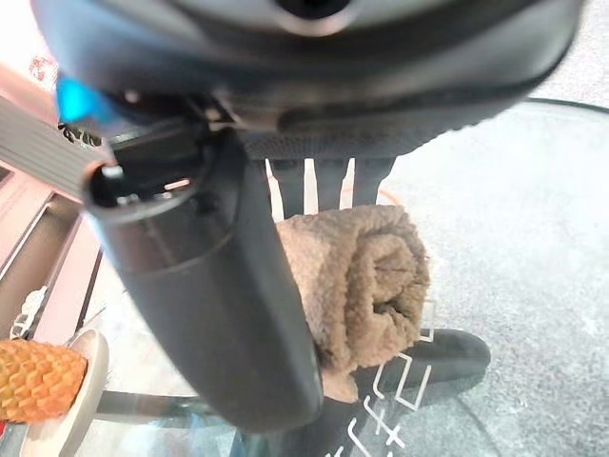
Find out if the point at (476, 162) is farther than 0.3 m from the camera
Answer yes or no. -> Yes.
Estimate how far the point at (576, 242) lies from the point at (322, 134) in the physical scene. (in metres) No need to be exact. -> The actual distance between the point at (322, 134) and the point at (576, 242) is close to 0.50 m.
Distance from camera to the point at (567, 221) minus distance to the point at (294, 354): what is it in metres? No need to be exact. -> From the viewpoint, the point at (567, 221) is farther than the point at (294, 354) by approximately 0.34 m.
